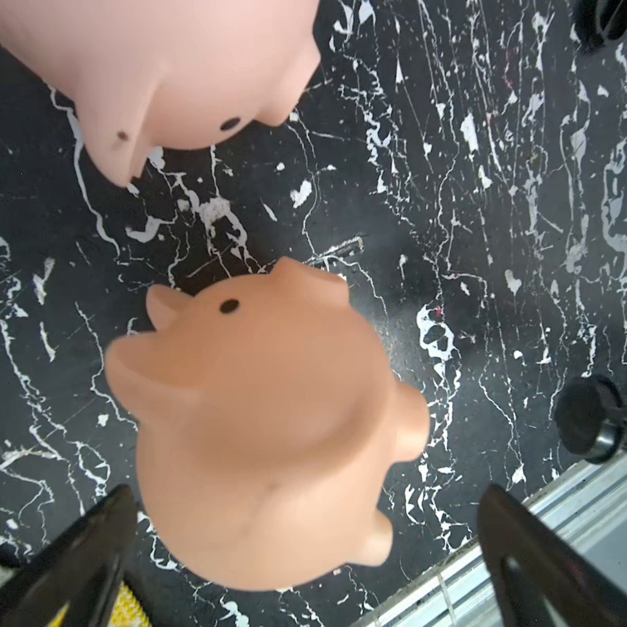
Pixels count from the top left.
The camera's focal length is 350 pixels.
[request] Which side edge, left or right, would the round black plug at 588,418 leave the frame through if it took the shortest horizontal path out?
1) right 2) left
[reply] 1) right
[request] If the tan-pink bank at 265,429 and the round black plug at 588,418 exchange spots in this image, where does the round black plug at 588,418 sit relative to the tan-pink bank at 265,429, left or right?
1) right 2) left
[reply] 2) left
